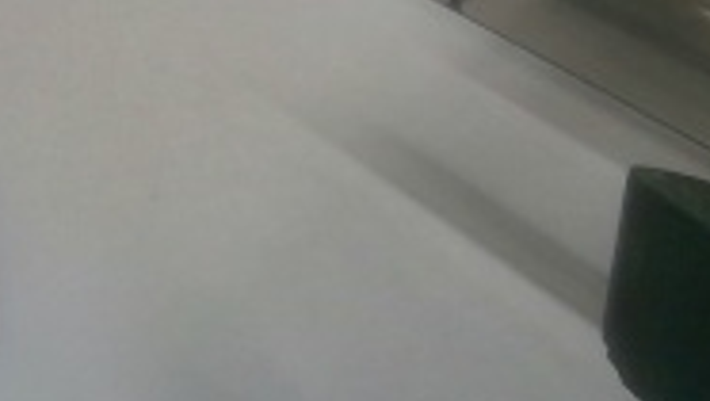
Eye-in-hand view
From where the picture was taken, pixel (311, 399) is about 6 inches away.
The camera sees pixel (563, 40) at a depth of 9 inches.
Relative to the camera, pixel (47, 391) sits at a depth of 6 inches.
